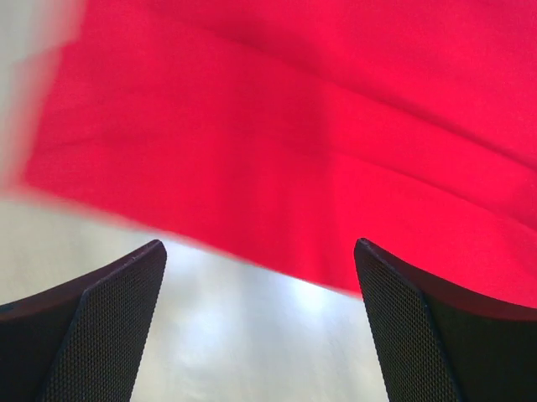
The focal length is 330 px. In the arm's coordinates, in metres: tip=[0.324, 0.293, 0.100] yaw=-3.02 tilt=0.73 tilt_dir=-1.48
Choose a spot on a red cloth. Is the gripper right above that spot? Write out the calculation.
Red cloth: pixel (277, 131)
Going straight down, the gripper lands at: (258, 214)
Offset right in the picture: about 0.013 m
Offset up in the picture: about 0.056 m
Picture right, in the arm's axes = (cos(yaw), sin(yaw)) = (cos(-3.02), sin(-3.02)) = (-0.993, -0.121)
Picture up, in the arm's axes = (-sin(yaw), cos(yaw)) = (0.121, -0.993)
Move = offset right * picture right + offset up * picture up = 0.013 * (-0.993, -0.121) + 0.056 * (0.121, -0.993) = (-0.006, -0.057) m
Goal = tip + move = (0.324, 0.293) + (-0.006, -0.057) = (0.318, 0.236) m
Distance to move = sqrt((-0.006)^2 + (-0.057)^2) = 0.057 m
Lined up (within 0.02 m)? 0.057 >= 0.02, so no
